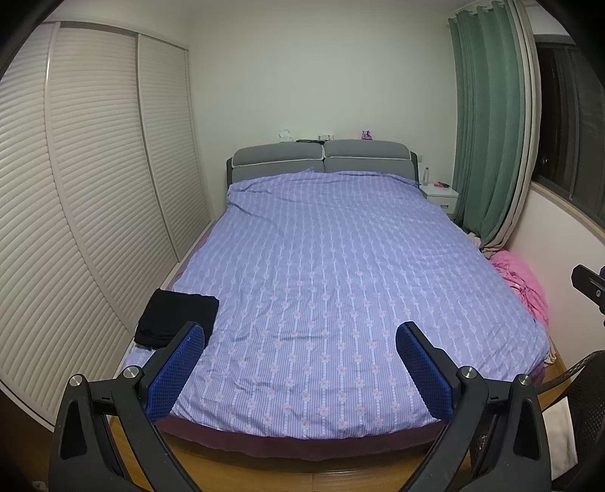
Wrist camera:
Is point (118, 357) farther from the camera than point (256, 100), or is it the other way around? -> Point (256, 100).
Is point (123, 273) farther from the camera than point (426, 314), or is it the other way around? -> Point (123, 273).
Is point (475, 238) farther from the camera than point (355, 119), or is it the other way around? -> Point (355, 119).
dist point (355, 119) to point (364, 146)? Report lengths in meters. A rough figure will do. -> Roughly 0.3 meters.
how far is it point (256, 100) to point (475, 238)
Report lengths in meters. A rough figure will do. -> Roughly 2.6 meters.
